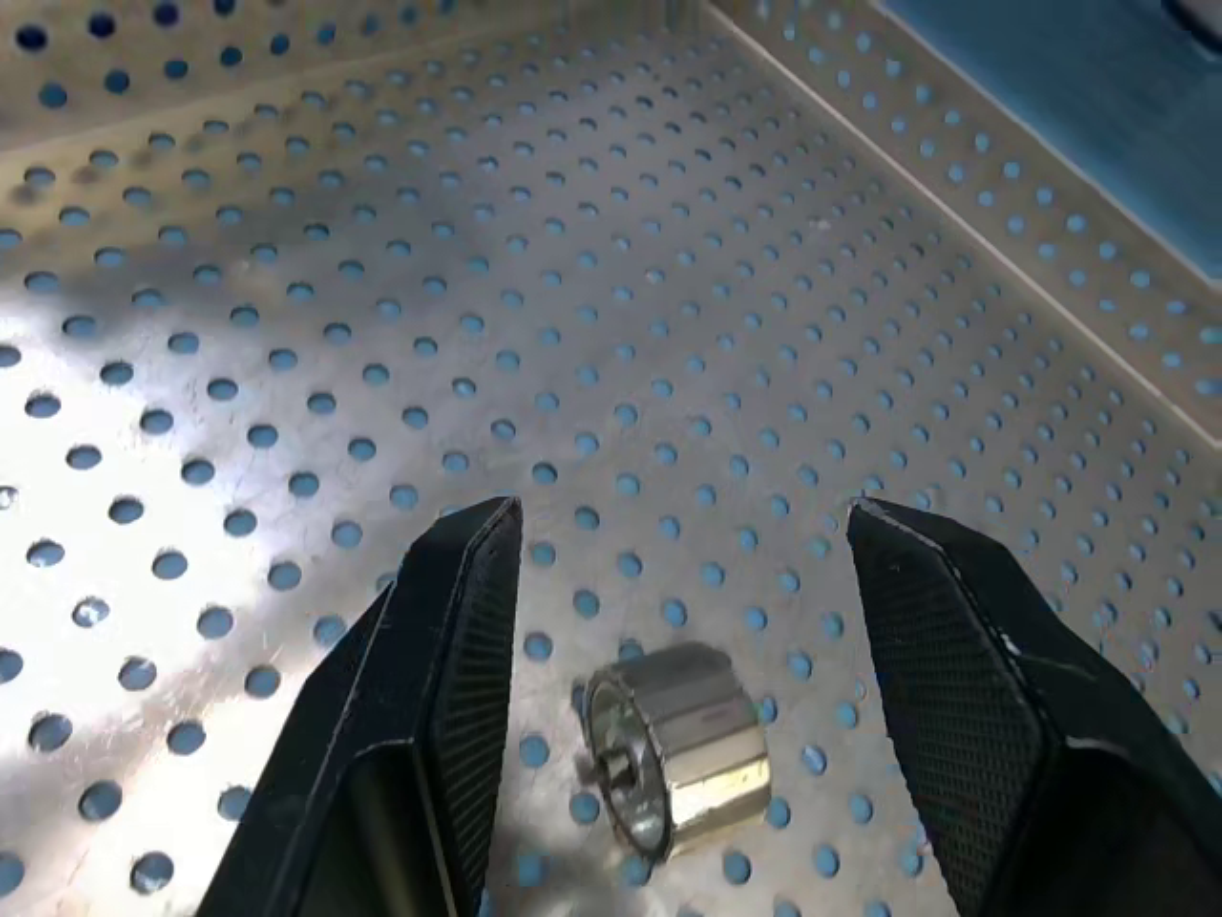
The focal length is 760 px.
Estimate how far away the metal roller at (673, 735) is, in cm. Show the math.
Physical size ≈ 3.3 cm
Opposite edges: (647, 656), (706, 836)
Size in pixels = sqrt((706 - 647)^2 + (836 - 656)^2) = 189 px
Depth = focal length * physical size / size in pixels = 760 * 3.3 / 189 = 13.3 cm
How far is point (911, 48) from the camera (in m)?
0.28
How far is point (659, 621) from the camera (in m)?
0.17
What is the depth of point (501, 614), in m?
0.09
